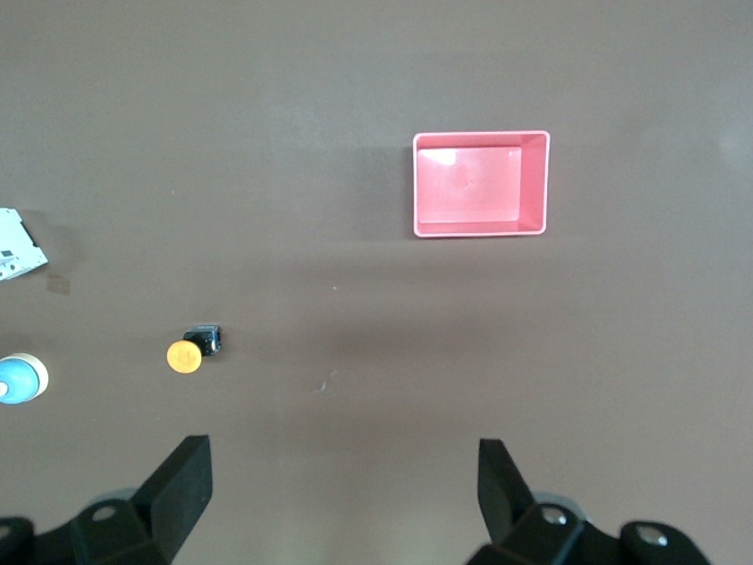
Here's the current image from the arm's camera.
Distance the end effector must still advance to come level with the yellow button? Approx. 34.8 centimetres
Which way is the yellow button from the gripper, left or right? Left
